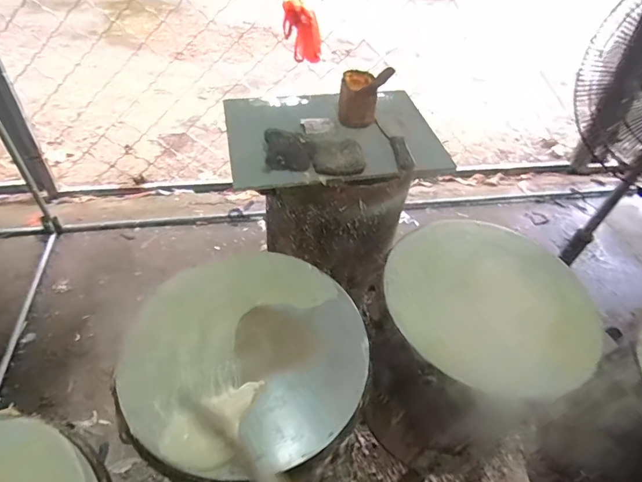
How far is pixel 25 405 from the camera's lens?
1.38 meters

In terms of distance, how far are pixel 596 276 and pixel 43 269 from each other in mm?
2574

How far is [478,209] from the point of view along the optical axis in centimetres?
225.5

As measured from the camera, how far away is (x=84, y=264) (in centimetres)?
179.6

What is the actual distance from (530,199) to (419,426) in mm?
1859

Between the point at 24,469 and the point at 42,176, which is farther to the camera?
the point at 42,176

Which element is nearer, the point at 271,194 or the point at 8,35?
the point at 271,194

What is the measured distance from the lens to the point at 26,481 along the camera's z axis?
0.52m

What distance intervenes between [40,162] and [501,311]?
2.35 metres

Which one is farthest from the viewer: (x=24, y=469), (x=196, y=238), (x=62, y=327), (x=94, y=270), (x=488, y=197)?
(x=488, y=197)

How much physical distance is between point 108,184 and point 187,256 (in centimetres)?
88.4

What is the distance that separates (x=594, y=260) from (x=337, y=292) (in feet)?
6.11

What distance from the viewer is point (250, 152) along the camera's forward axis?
882mm

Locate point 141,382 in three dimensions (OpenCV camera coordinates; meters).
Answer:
(-0.268, 0.211, 0.609)

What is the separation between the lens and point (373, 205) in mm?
917

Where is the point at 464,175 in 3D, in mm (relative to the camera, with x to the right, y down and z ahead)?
(899, -411, 2567)

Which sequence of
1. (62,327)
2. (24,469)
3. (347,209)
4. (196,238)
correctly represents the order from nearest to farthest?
(24,469), (347,209), (62,327), (196,238)

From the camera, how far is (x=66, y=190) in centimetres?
230.3

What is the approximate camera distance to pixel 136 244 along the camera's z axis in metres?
1.90

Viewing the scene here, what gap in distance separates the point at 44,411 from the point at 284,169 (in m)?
1.24

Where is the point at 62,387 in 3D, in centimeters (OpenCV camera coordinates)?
(-90.3, 51.1, 142.2)

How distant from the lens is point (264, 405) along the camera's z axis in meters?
0.60

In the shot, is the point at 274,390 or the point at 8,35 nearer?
the point at 274,390
